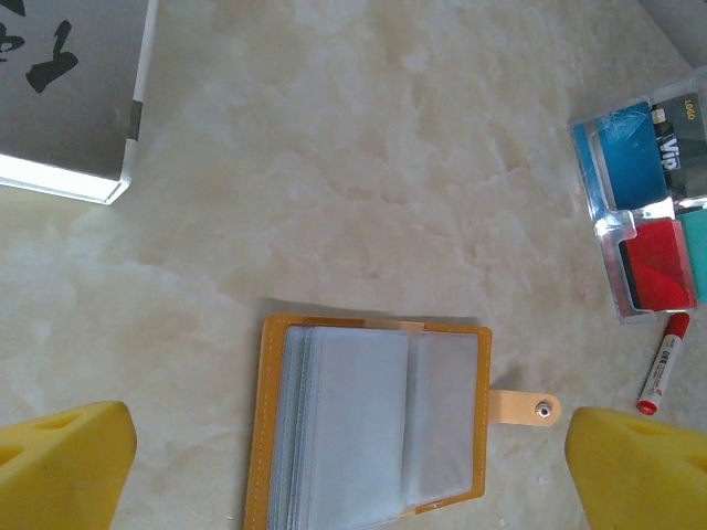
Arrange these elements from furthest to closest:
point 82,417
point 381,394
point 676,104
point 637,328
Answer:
point 637,328 > point 676,104 > point 381,394 > point 82,417

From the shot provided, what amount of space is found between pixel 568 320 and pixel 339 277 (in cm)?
23.3

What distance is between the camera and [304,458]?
0.19 metres

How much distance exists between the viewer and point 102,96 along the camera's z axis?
123 mm

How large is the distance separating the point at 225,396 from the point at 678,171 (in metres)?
0.40

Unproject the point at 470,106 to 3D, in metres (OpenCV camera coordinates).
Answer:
(0.083, -0.109, 0.289)

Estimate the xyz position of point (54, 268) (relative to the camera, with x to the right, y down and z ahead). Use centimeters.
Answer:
(-10.0, 0.0, 14.8)

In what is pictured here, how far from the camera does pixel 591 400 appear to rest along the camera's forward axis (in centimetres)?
37.4

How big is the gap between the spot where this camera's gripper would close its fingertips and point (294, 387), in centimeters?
10.1

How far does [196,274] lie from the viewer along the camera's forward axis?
6.97 inches

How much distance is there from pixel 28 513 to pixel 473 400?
0.786 feet

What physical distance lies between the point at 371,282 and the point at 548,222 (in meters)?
0.19

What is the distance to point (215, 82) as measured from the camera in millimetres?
185

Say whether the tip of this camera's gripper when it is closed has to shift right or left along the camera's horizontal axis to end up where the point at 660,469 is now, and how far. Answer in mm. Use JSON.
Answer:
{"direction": "right", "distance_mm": 48}

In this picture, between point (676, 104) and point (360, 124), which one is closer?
point (360, 124)

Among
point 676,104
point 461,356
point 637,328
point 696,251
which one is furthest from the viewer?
point 637,328

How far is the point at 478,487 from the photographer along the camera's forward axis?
0.866 ft

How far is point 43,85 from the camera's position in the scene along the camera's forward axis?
4.53 inches

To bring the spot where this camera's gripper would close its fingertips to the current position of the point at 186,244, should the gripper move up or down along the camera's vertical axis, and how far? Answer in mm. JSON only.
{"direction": "up", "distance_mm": 44}

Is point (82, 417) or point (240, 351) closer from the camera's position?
point (82, 417)

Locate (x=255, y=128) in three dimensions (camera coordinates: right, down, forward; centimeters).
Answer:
(-4.1, -6.3, 19.6)

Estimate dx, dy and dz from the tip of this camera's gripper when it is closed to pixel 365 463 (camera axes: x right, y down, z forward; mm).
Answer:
(8, 60, 116)

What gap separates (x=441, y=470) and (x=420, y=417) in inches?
1.45

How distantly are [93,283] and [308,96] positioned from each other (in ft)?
0.42

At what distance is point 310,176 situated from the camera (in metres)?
0.21

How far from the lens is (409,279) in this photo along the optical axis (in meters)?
0.25

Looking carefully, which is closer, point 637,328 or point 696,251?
point 696,251
